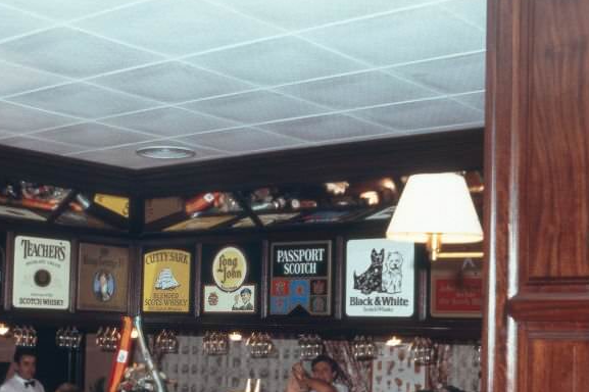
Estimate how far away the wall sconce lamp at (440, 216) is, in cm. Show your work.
Edges: (385, 233), (483, 233)
True size ≈ 30.8 cm
Size in pixels = 483 - 385 = 98 px
Focal length ≈ 1000 px
Depth = focal length * true size / size in pixels = 1000 * 30.8 / 98 = 314.3 cm
